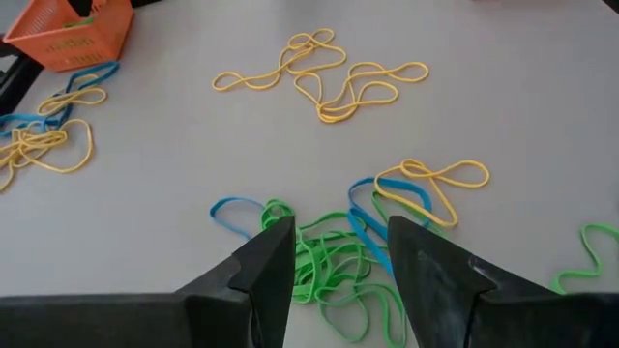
Operator: Report fingertip-to-orange basket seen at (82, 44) range. Tell me briefly.
Robot: Estimated at 44.5cm.
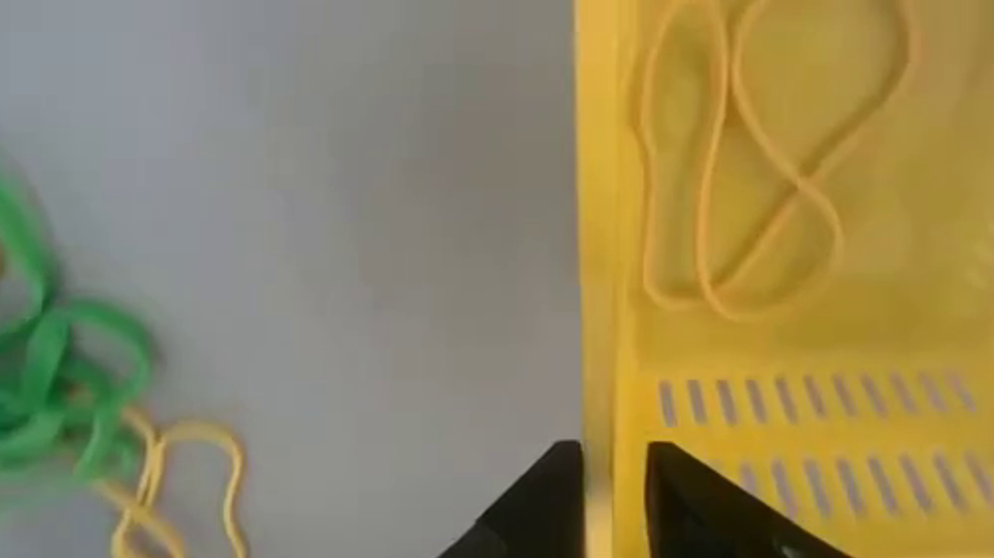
Operator: Report fingertip-to-yellow basket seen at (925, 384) range. Tell me briefly.
Robot: Estimated at 9.2cm.
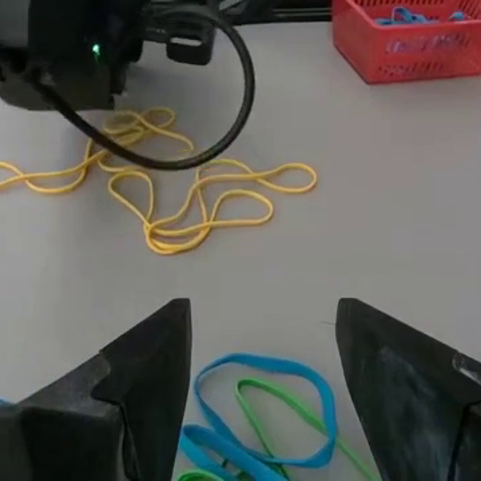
Operator: Report fingertip-to-red basket seen at (438, 48) range. Tell me briefly.
Robot: Estimated at 37.9cm.
